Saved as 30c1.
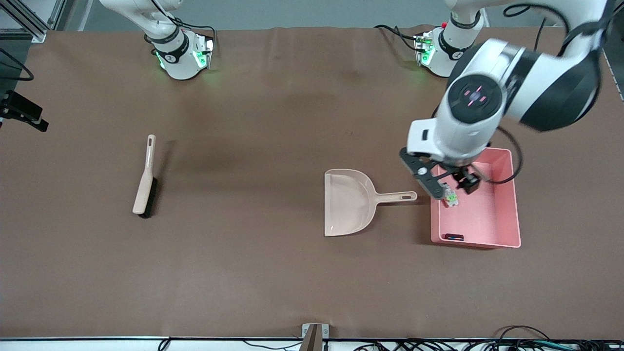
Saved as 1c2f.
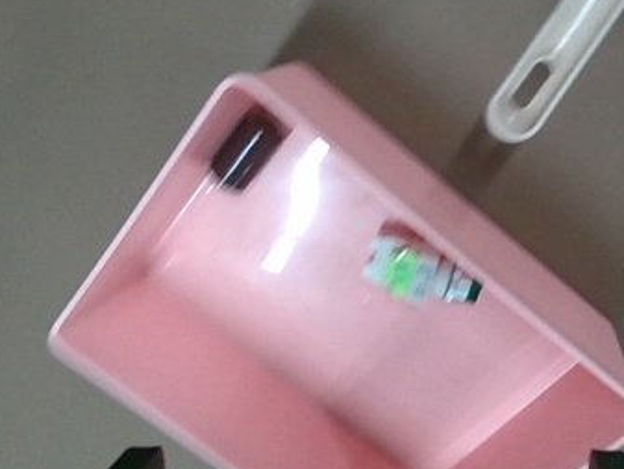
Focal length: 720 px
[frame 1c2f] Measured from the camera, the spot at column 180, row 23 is 497 mm away.
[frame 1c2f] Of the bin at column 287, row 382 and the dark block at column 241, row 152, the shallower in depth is the dark block.
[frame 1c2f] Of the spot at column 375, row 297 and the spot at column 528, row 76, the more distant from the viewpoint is the spot at column 375, row 297.
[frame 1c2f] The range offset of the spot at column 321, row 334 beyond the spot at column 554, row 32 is 160 mm.
